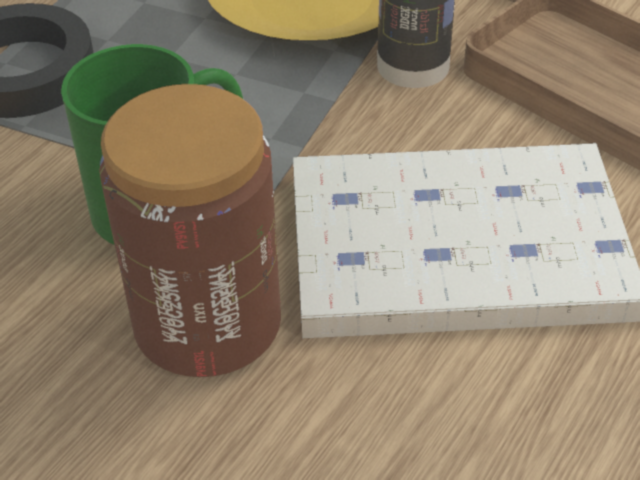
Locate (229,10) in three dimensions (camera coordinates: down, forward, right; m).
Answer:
(-0.179, 0.866, -0.071)

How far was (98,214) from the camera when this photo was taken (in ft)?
2.301

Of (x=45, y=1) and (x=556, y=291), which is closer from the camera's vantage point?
(x=556, y=291)

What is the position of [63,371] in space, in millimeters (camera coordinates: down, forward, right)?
(77, 646, -149)

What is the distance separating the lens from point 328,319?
64.9 cm

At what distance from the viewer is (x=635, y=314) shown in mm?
660

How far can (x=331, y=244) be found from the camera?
687mm

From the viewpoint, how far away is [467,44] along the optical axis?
0.818 metres

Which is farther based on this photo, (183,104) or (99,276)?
(99,276)

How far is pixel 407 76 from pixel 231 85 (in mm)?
167

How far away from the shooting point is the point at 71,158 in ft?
2.546

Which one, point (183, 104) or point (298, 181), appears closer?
point (183, 104)

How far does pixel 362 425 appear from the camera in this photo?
0.616m

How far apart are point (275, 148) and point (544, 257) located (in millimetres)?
210

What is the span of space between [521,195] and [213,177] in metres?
0.255

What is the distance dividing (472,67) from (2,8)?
0.365m

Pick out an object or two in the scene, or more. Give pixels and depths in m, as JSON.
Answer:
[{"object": "book", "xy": [461, 241], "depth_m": 0.687}]

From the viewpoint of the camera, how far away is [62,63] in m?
0.810
